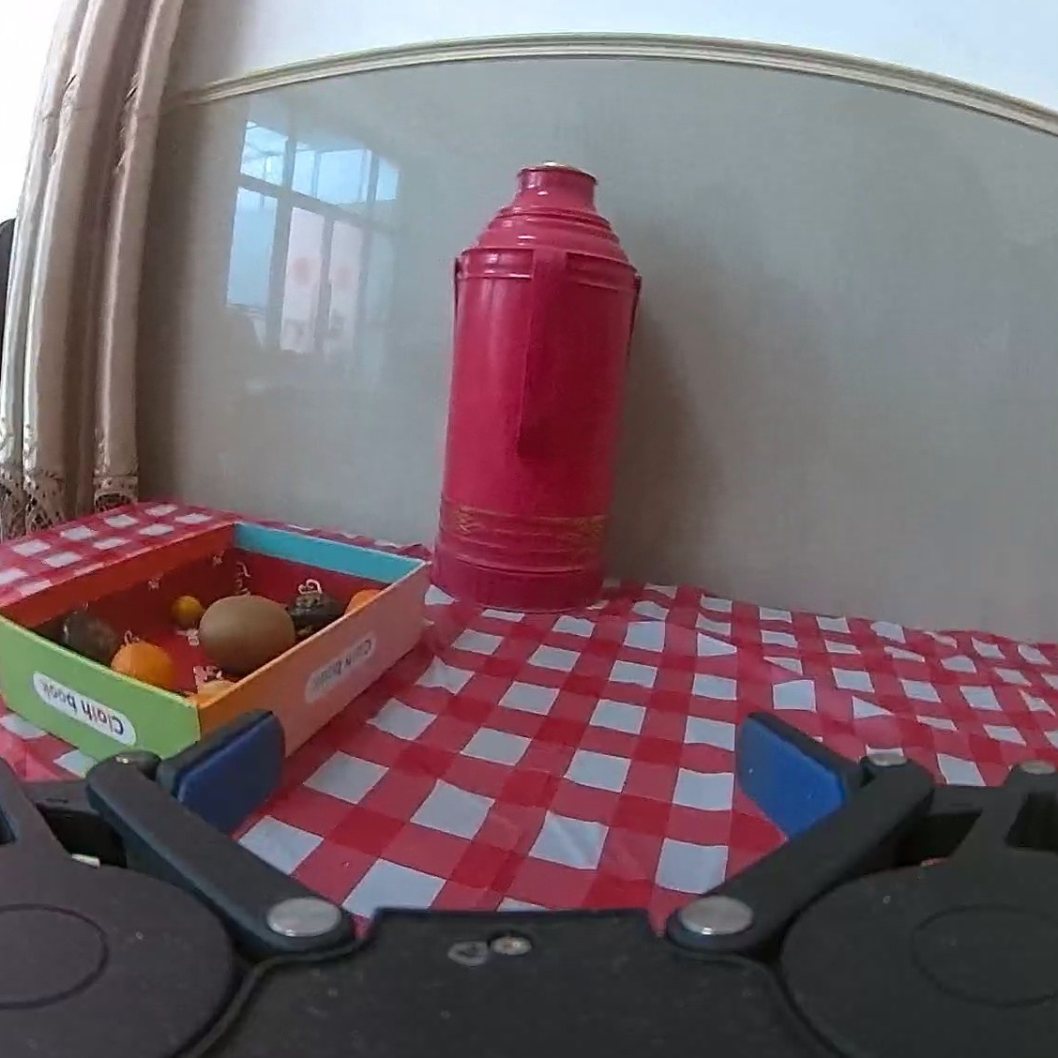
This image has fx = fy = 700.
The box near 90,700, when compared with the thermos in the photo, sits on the left.
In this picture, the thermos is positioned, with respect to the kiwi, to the right.
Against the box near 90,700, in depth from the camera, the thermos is farther.
